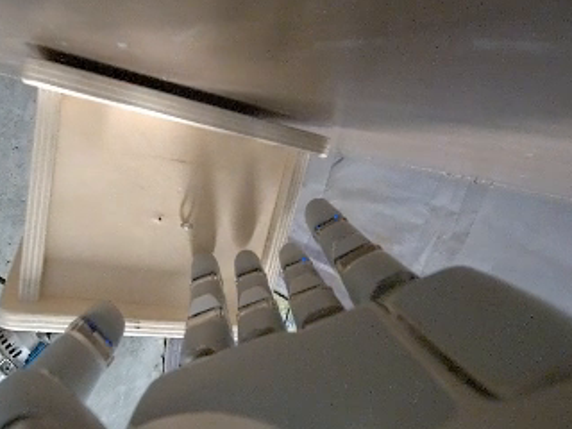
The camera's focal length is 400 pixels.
How far into the scene is the surface at (0, 151), counting from the camera? In mm, please.
Answer:
791 mm
Which one is more in the foreground, the surface at (365, 220) or the surface at (542, 242)?
Answer:
The surface at (542, 242)
Can you measure the surface at (542, 242) to the surface at (567, 238)? In mm, please.
Answer:
26 mm
What's nearer the camera in this picture, the surface at (567, 238) or the surface at (392, 190)?
Answer:
The surface at (567, 238)
Give me the depth of the surface at (510, 211). In mm, please.
Answer:
666 mm
How much distance separates the camera from the surface at (465, 254)? In mm, please.
Answer:
687 mm
